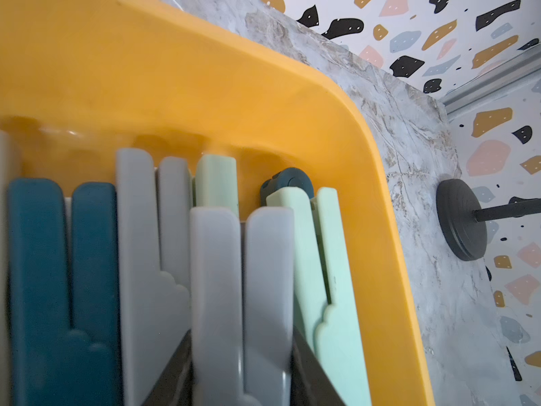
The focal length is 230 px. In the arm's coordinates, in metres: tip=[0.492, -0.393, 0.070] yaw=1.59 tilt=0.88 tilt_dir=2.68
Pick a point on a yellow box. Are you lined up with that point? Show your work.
Yellow box: pixel (303, 106)
Spot straight below the gripper: (200, 323)
Offset right in the picture ≈ 0.031 m
Offset up in the picture ≈ 0.107 m
Picture right, in the arm's axes = (cos(yaw), sin(yaw)) = (cos(1.59), sin(1.59)) = (-0.019, 1.000)
Picture up, in the arm's axes = (-sin(yaw), cos(yaw)) = (-1.000, -0.019)
Move = offset right * picture right + offset up * picture up = 0.031 * (-0.019, 1.000) + 0.107 * (-1.000, -0.019) = (-0.108, 0.029) m
Target = tip + move = (0.492, -0.393) + (-0.108, 0.029) = (0.384, -0.364) m
Length of the move = sqrt((-0.108)^2 + 0.029^2) = 0.112 m
Lined up (within 0.02 m)? 0.112 >= 0.02, so no
